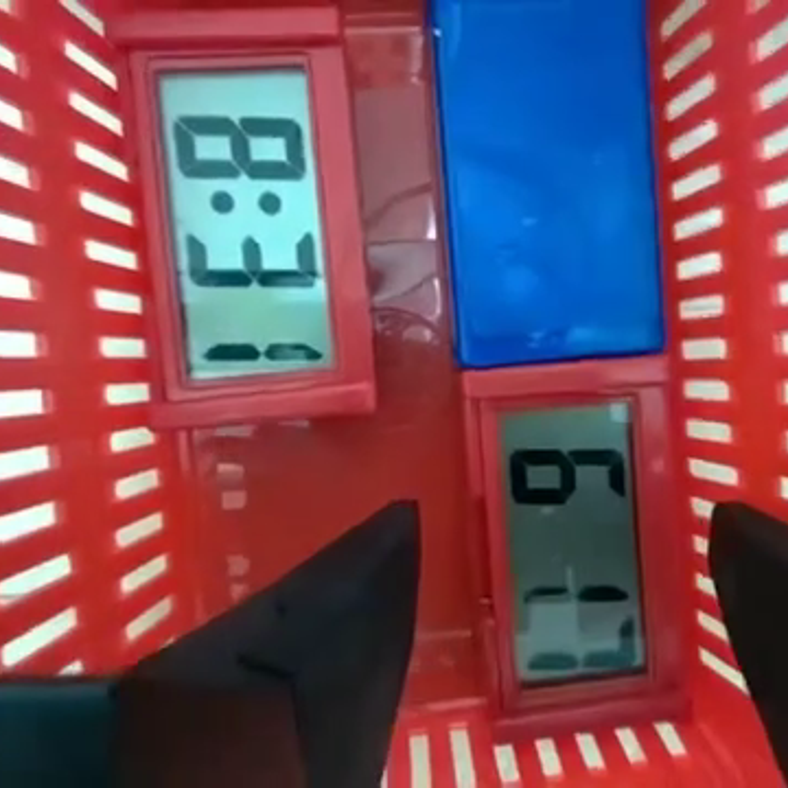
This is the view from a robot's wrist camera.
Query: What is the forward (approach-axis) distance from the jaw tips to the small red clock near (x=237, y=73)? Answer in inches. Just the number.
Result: 1.1
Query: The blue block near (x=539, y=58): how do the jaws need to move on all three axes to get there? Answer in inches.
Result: left: 0.1, up: 2.7, forward: 1.0
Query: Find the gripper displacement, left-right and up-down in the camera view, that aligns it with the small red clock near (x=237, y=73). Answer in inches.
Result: left: 2.1, up: 2.6
